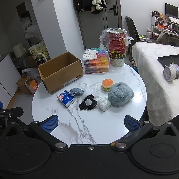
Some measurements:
(1) The spot at pixel (x=15, y=62) and the small orange-and-green squishy burger toy at (x=107, y=84): which is further from the camera?
(A) the small orange-and-green squishy burger toy at (x=107, y=84)
(B) the spot at pixel (x=15, y=62)
Solution: (B) the spot at pixel (x=15, y=62)
(2) What's the depth of the spot at pixel (x=5, y=97) in this frame?
(A) 4890 mm
(B) 705 mm
(C) 2564 mm
(D) 1344 mm
Solution: (D) 1344 mm
(3) Quick one: depth of the black frilly scrunchie at (x=88, y=103)?
(A) 1894 mm
(B) 864 mm
(C) 4154 mm
(D) 394 mm
Solution: (D) 394 mm
(4) How far from the small orange-and-green squishy burger toy at (x=107, y=84) is the black frilly scrunchie at (x=88, y=103)?
(A) 67 mm
(B) 114 mm
(C) 195 mm
Solution: (B) 114 mm
(5) How much distance separates the camera from the spot at pixel (x=53, y=122)?
(A) 114 mm
(B) 25 mm
(C) 243 mm
(D) 53 mm
Solution: (A) 114 mm
(6) Range to the spot at pixel (x=91, y=64)?
(A) 138 mm
(B) 271 mm
(C) 535 mm
(D) 1055 mm
Solution: (C) 535 mm
(7) Is the spot at pixel (x=17, y=71) nearer to the point the photo was taken from than the spot at pixel (x=6, y=58)?
(A) No
(B) Yes
Solution: (A) No
